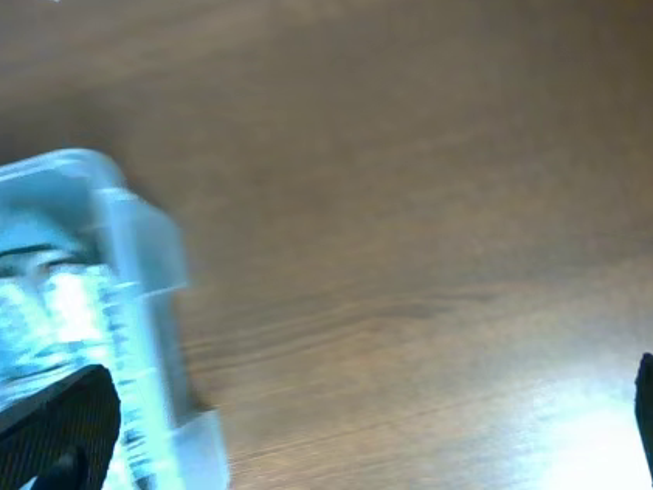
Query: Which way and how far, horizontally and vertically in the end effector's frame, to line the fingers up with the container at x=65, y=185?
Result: 0.182 m to the left; 0.045 m down
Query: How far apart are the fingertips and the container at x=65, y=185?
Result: roughly 0.286 m
